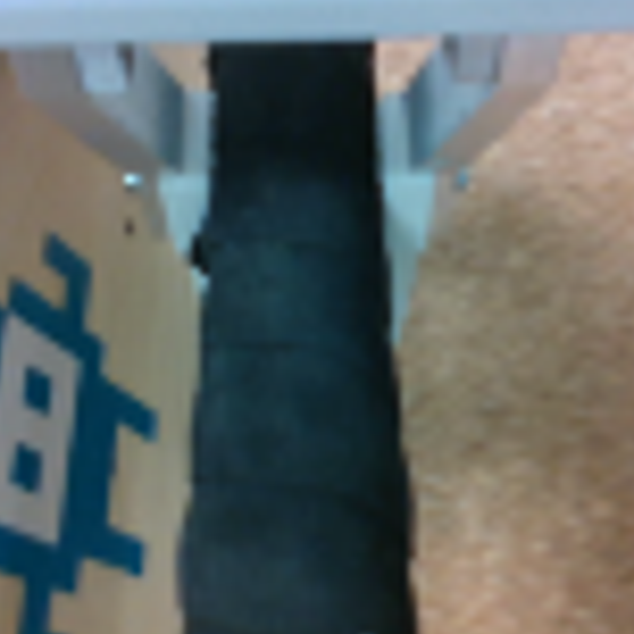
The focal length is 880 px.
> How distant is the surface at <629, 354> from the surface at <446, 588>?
Around 0.086 meters
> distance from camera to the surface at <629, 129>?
Around 0.276 meters
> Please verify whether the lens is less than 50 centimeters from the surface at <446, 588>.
Yes
